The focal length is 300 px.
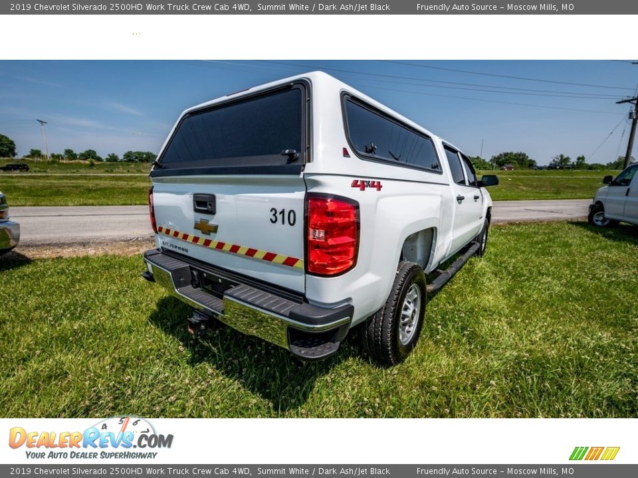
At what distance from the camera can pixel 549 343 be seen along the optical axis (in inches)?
110

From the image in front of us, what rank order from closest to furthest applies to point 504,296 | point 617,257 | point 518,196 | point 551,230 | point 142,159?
point 504,296 < point 617,257 < point 551,230 < point 518,196 < point 142,159

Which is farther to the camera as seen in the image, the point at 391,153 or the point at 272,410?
the point at 391,153

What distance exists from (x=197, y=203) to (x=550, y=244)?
746cm

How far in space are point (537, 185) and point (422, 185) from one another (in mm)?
34109

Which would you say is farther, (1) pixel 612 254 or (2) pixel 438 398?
(1) pixel 612 254

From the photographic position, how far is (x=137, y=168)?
46.0 meters

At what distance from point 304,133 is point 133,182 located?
89.8 ft

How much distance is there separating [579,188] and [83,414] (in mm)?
37766

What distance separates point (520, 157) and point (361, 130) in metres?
92.2

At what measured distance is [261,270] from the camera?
6.68ft

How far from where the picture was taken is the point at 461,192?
13.1 ft

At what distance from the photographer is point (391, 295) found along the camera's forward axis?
2.29 meters

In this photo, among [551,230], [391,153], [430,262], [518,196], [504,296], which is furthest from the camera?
[518,196]

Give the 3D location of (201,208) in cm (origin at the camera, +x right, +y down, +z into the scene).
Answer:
(-93, -24, 233)

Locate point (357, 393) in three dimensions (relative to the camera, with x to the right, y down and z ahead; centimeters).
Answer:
(29, 115, 221)

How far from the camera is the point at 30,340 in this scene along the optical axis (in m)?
2.66

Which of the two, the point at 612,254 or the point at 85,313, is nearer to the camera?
the point at 85,313

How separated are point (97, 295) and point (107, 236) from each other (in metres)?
3.98

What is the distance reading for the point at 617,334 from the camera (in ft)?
9.66

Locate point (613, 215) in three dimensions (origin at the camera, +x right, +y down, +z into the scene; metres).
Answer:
(7.90, -0.63, 7.92)

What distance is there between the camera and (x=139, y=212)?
34.8 ft

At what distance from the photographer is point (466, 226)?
14.4ft
